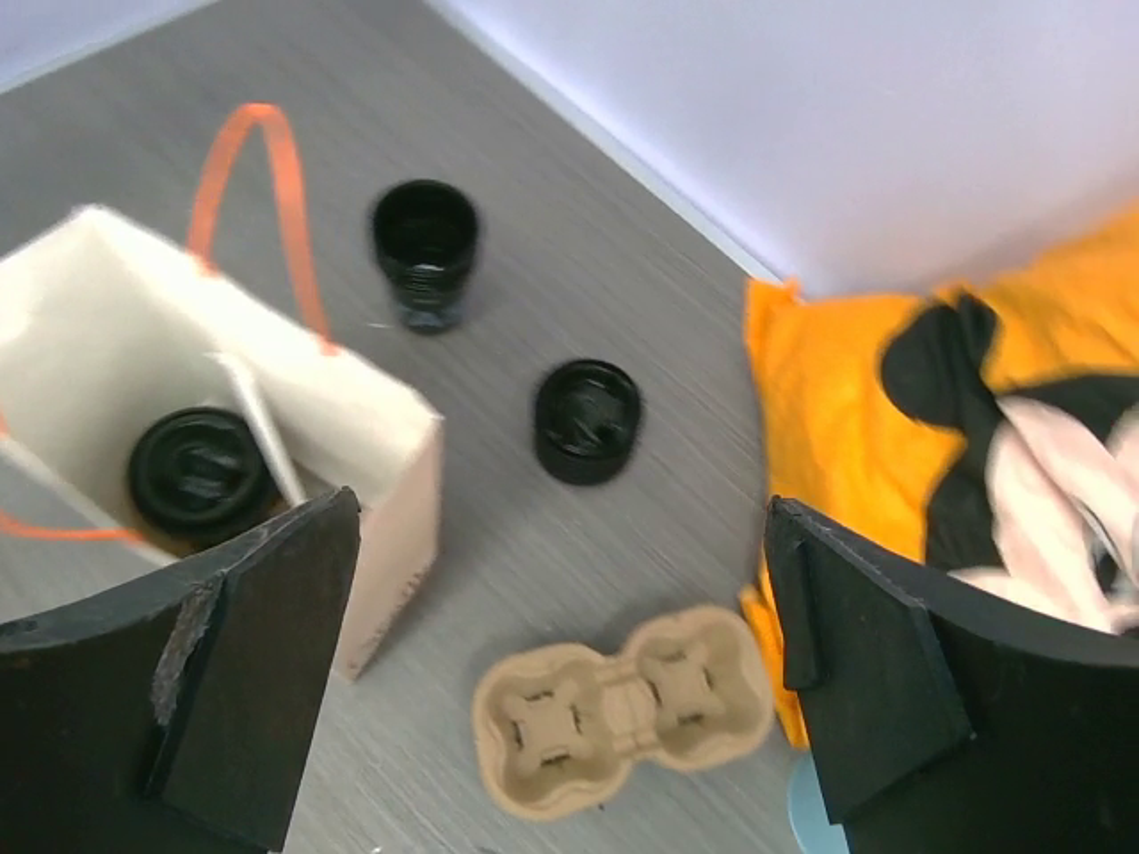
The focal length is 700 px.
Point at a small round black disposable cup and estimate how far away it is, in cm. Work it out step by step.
Location: (424, 223)
Edges: (425, 180), (425, 333)
Apparent size = 333 − 180 = 153 px
Physical size ≈ 13.2 cm
Depth = focal length × physical size / apparent size = 700 × 13.2 / 153 = 60.4 cm
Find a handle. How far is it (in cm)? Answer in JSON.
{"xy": [246, 116], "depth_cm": 68.9}
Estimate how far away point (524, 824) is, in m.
0.503
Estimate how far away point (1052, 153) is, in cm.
50.7
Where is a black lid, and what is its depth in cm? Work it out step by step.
Location: (588, 404)
Edges: (588, 360), (588, 484)
Apparent size = 484 − 360 = 124 px
Physical size ≈ 10.3 cm
Depth = focal length × physical size / apparent size = 700 × 10.3 / 124 = 58.1 cm
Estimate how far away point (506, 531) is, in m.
0.586
